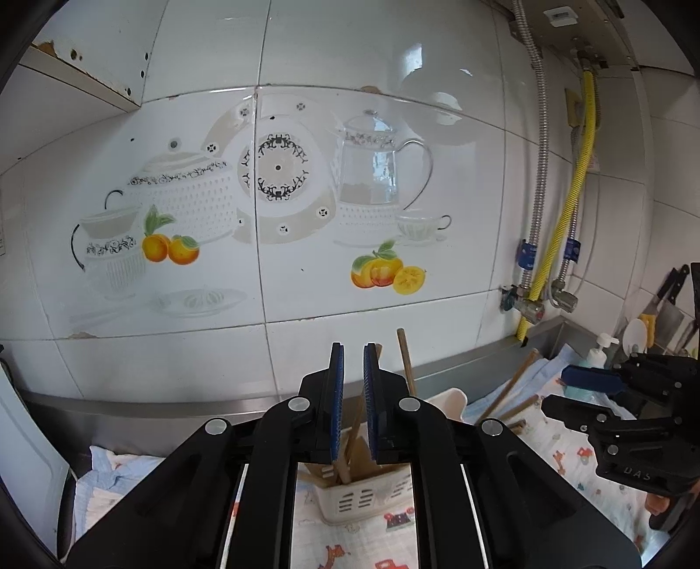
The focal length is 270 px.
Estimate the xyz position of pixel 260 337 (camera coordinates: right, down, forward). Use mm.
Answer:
(-106, 62, 291)

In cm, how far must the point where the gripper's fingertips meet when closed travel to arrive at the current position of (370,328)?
20.9

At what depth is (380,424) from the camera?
0.222 ft

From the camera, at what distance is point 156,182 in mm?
196

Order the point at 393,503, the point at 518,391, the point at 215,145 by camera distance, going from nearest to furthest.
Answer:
the point at 215,145 → the point at 393,503 → the point at 518,391

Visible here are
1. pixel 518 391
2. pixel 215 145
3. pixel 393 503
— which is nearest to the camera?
pixel 215 145

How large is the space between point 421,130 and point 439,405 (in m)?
0.327

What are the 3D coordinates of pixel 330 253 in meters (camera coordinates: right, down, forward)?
(-0.023, -0.031, 0.284)

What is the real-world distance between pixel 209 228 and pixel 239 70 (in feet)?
0.533

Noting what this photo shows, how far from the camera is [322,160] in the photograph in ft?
0.807

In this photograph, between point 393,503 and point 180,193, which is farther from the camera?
point 393,503

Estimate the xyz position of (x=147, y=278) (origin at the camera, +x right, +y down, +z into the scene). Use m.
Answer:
(-0.215, -0.005, 0.222)

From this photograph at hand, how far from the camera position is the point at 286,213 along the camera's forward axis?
254 mm

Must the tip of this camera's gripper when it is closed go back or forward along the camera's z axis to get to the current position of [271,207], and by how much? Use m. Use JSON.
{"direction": "forward", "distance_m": 0.116}

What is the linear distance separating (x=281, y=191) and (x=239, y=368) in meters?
0.210

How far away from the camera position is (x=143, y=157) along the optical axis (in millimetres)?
180

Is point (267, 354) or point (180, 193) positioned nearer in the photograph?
point (180, 193)

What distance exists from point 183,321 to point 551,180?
0.600 m

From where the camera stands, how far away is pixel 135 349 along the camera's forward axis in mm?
239

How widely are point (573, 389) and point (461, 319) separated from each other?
344 mm

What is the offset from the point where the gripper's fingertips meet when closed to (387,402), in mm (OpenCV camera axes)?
(11, 2, -53)

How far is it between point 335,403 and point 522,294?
0.406 m

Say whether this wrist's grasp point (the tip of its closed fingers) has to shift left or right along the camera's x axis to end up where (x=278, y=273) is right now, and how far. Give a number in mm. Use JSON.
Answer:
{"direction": "left", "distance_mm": 77}

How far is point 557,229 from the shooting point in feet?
1.149

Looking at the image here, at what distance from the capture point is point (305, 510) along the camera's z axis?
253 millimetres

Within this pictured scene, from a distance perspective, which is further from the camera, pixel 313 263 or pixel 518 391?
pixel 518 391

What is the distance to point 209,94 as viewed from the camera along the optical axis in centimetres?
18.3
